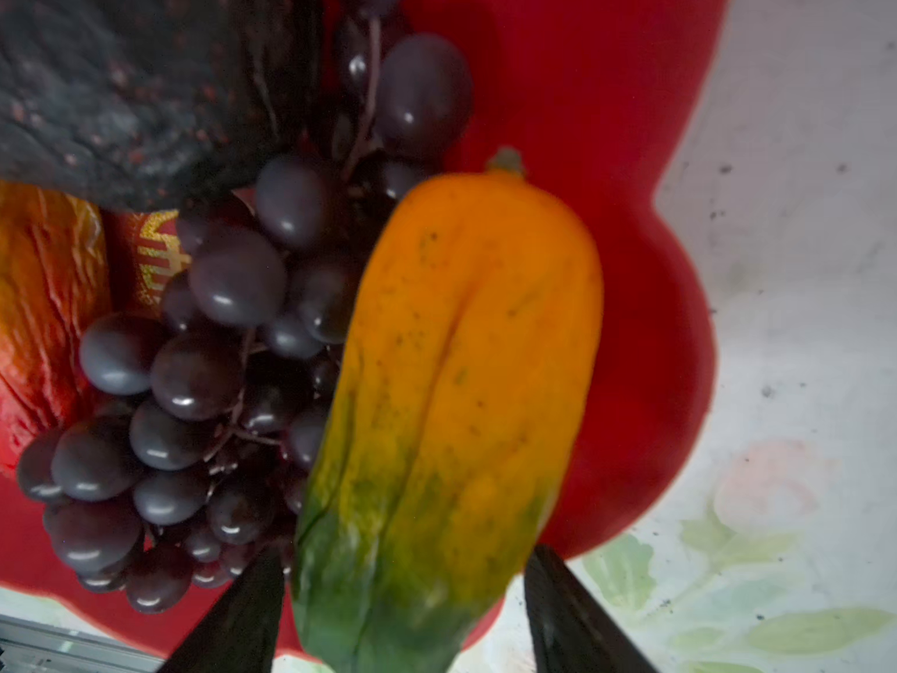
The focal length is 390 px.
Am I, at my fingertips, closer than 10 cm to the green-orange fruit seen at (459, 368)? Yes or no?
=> Yes
